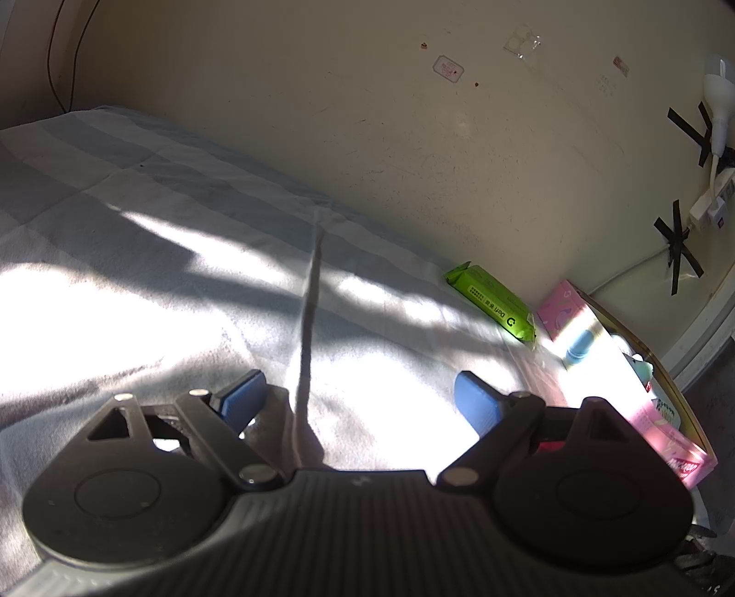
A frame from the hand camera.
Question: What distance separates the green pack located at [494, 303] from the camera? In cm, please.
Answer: 35

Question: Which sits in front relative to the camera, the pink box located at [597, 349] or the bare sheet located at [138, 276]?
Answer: bare sheet

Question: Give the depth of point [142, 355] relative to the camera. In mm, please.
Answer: 133

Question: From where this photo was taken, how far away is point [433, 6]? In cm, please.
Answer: 29

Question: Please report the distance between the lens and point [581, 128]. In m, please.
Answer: 0.35

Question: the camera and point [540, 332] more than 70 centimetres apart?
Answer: no

